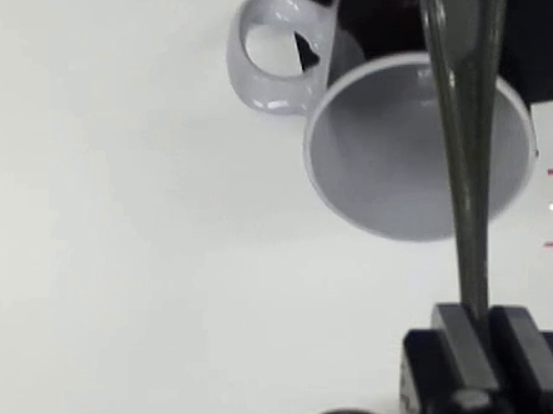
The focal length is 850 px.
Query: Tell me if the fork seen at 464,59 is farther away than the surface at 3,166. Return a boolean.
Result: False
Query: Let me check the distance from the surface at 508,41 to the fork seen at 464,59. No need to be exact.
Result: The segment joining the surface at 508,41 and the fork seen at 464,59 has a length of 24 centimetres.
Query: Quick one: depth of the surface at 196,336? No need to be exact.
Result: The z-distance from the camera to the surface at 196,336 is 56 centimetres.
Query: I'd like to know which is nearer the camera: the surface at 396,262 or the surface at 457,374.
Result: Of the surface at 396,262 and the surface at 457,374, the one in front from the camera's view is the surface at 457,374.
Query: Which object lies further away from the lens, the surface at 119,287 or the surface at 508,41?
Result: Of the pair the surface at 119,287 and the surface at 508,41, the one farther out is the surface at 119,287.
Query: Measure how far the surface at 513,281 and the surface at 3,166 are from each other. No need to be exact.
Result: The direct distance between the surface at 513,281 and the surface at 3,166 works out to 30 centimetres.
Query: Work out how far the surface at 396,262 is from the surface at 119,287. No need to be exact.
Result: In the real scene, the surface at 396,262 and the surface at 119,287 are separated by 17 centimetres, point to point.
